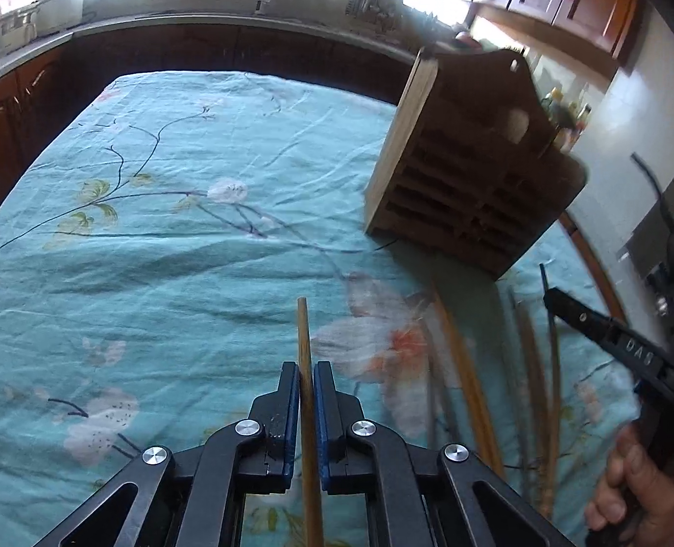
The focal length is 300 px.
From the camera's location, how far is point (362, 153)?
0.32 m

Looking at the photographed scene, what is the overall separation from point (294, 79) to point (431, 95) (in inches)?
42.99

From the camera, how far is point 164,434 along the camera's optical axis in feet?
0.34

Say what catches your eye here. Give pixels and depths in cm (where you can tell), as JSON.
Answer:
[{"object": "holder", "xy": [464, 188], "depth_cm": 19.3}, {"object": "countertop", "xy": [72, 36]}, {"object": "wooden chopstick", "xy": [303, 334], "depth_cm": 14.0}, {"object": "teal floral cloth", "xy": [170, 265], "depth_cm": 15.9}]

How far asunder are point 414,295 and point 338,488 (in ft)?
0.53

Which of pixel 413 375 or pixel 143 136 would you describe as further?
pixel 143 136

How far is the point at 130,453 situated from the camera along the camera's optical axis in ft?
0.30

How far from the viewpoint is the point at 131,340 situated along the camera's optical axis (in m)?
0.12

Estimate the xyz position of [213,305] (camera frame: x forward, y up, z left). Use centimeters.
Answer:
(15.4, -1.7, 6.7)

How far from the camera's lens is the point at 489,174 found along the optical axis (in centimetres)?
18.2

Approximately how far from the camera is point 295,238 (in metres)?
0.20

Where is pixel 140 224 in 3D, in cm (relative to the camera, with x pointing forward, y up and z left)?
(16.9, 3.5, 12.9)

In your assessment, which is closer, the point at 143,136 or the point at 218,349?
the point at 218,349

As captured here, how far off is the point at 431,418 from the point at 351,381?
0.178ft

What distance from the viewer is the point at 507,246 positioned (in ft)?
0.75

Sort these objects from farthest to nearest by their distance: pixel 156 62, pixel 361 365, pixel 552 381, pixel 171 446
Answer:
pixel 156 62 → pixel 552 381 → pixel 361 365 → pixel 171 446

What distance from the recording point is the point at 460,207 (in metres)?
0.21

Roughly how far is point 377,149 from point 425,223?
0.16 m
